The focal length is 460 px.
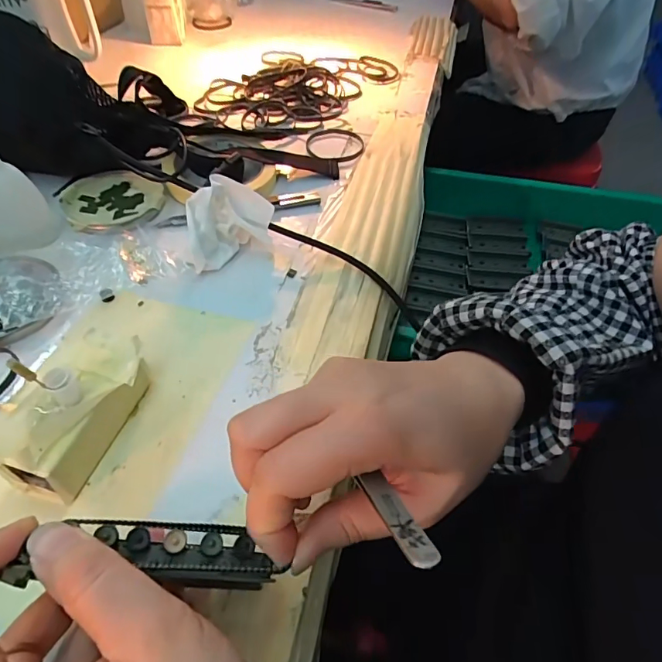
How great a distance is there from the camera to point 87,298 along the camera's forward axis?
0.31 metres

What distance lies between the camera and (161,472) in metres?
0.24

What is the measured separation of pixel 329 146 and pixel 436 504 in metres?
0.40

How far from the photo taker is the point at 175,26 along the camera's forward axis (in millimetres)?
638

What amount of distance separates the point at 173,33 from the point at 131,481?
644mm

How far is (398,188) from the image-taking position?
1.388 feet

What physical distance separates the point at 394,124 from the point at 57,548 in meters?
0.50

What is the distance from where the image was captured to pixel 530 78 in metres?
0.91

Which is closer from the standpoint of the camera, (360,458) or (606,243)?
(360,458)

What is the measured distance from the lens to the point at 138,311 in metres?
0.32

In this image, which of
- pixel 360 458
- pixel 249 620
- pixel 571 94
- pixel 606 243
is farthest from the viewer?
pixel 571 94

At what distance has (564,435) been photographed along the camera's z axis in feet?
0.71

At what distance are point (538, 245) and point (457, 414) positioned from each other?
2.140 feet

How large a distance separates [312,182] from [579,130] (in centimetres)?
86.0

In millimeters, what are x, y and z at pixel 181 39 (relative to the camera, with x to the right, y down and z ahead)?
(-211, -411, 654)

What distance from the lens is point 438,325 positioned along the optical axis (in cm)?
25.7

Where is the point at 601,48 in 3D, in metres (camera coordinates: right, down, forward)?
(0.490, -0.513, 0.841)

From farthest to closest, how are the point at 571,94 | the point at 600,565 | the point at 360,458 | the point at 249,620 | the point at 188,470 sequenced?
the point at 571,94 > the point at 600,565 > the point at 188,470 > the point at 249,620 > the point at 360,458

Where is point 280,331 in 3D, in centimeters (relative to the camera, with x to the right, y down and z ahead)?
(-3.4, 0.0, 31.2)

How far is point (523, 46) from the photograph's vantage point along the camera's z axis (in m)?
0.81

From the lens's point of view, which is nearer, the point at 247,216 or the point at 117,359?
the point at 117,359

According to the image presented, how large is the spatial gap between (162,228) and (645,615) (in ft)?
1.36
